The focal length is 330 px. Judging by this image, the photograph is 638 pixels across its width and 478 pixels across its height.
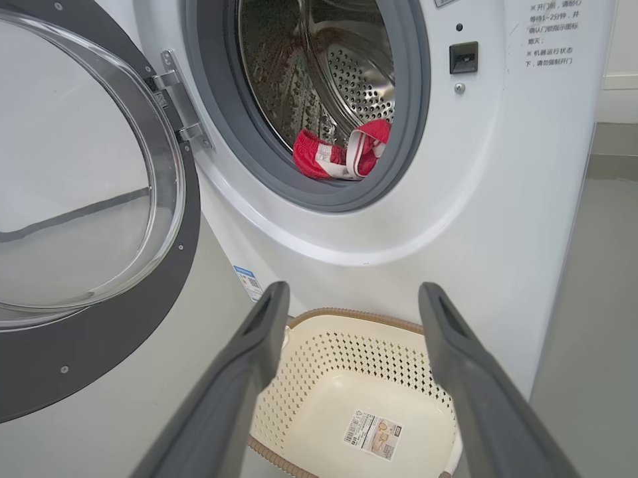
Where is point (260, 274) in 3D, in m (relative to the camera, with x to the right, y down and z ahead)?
(-0.117, 0.072, 0.666)

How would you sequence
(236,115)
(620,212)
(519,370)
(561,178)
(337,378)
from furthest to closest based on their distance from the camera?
(620,212), (337,378), (236,115), (519,370), (561,178)

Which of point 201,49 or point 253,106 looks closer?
point 201,49

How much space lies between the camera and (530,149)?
24.2 cm

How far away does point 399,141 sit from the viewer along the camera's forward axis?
325 mm

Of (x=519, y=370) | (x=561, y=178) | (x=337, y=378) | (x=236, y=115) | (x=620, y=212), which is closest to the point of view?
(x=561, y=178)

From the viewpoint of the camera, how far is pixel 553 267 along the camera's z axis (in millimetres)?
285

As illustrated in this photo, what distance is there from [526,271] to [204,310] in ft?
2.334

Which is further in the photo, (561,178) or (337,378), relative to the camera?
(337,378)

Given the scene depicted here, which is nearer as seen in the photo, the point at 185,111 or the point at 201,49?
the point at 201,49

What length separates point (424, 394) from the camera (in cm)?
48.4

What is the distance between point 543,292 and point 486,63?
8.70 inches

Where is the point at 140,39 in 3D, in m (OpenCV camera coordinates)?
(-0.238, -0.267, 0.443)

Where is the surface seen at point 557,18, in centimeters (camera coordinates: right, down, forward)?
(15.1, -14.0, 19.0)

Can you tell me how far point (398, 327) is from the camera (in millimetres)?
470

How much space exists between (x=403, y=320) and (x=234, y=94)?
412mm

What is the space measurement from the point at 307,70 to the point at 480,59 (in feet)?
1.516

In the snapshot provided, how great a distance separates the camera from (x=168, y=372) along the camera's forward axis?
27.15 inches

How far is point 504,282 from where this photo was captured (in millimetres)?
328

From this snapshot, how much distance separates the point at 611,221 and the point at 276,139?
0.751 m

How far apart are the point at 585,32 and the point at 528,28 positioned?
0.110 ft

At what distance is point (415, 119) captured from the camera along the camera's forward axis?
11.94 inches

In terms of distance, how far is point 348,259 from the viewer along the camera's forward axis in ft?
1.555
